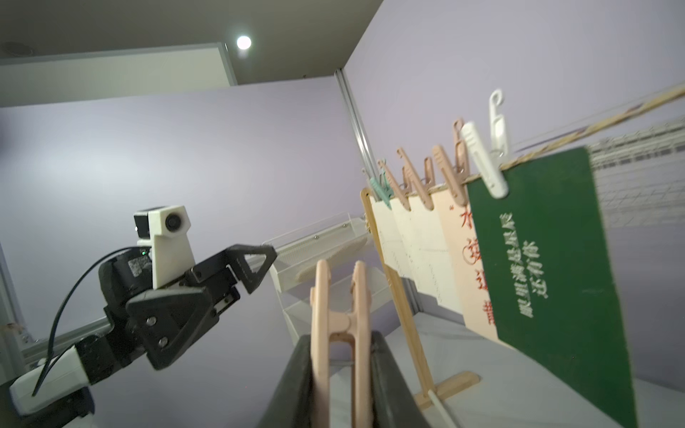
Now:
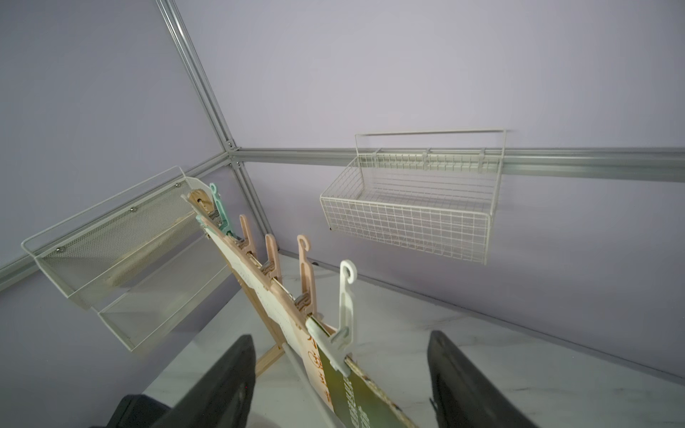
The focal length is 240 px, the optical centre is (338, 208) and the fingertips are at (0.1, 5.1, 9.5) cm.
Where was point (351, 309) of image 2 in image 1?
[503, 134]
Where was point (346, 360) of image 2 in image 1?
[502, 167]
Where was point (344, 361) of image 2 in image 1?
[500, 169]
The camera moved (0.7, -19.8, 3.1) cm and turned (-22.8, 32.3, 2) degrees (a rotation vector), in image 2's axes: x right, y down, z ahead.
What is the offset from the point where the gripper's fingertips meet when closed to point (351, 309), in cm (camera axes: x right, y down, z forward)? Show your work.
In image 1: (503, 134)
Lens distortion: small
Corrected for the turn = (503, 134) rotated by (22.8, -32.3, -2) degrees = (357, 32)
Parallax in y = 32 − 309 = -277 px
Pixels from centre = 32 − 208 = -176 px
Depth = (focal length × move down − pixels from centre × move ahead) / parallax = (240 × (-19.8) − (-176) × 3.1) / (-277) = (-4752 − (-545.6)) / (-277) = -4206.4 / (-277) = 15.2 cm
Right of the camera ≈ 0.8 cm
Down from the camera ≈ 6.0 cm
Offset = (right, down, depth) − fingertips = (0.8, 6.0, 15.2) − (0.1, 5.1, 9.5) = (0.7, 0.9, 5.7) cm
Between the fingers? no
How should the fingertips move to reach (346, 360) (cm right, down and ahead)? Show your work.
In image 1: (502, 167)
Lens distortion: small
Corrected for the turn = (502, 167) rotated by (22.8, -32.3, -2) degrees = (353, 69)
Parallax in y = 69 − 360 = -291 px
Pixels from centre = 69 − 208 = -139 px
Depth = (focal length × move down − pixels from centre × move ahead) / parallax = (240 × (-19.8) − (-139) × 3.1) / (-291) = (-4752 − (-430.9)) / (-291) = -4321.1 / (-291) = 14.8 cm
Right of the camera ≈ 0.5 cm
Down from the camera ≈ 8.7 cm
Offset = (right, down, depth) − fingertips = (0.5, 8.7, 14.8) − (0.1, 5.1, 9.5) = (0.4, 3.6, 5.3) cm
Between the fingers? no
